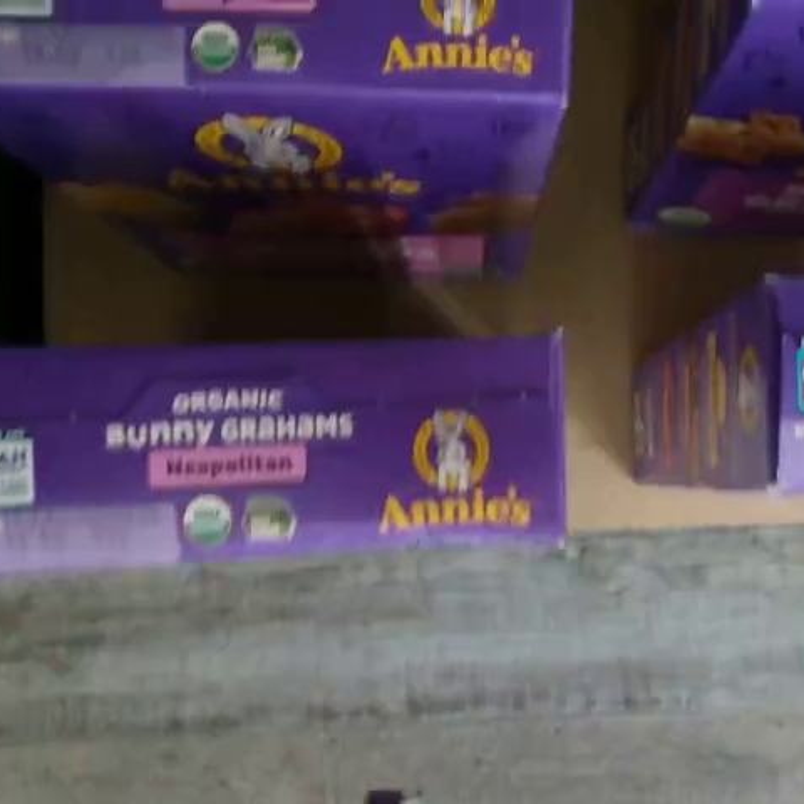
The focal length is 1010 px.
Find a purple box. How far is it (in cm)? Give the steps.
Position in the image: (86, 459)
Edges: (245, 347), (251, 558)
Apparent size = √((251 - 245)² + (558 - 347)²) = 211 px
True size ≈ 4.3 cm
Distance = focal length · true size / apparent size = 1010 · 4.3 / 211 = 20.6 cm
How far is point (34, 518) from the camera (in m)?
0.205
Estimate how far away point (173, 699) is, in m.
0.473
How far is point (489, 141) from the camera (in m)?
0.244
